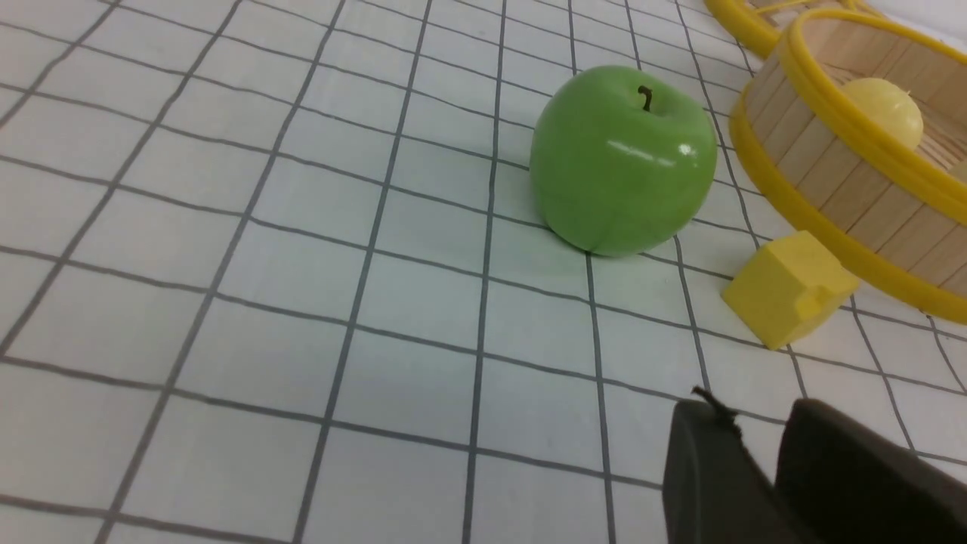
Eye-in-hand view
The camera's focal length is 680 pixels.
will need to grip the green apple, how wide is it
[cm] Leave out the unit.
7.7
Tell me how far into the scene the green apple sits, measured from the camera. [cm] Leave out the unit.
26.4
